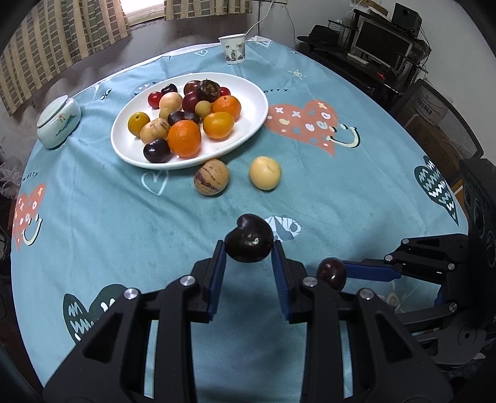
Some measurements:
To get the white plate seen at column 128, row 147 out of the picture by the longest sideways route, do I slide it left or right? Right
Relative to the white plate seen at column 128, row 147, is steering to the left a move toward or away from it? Toward
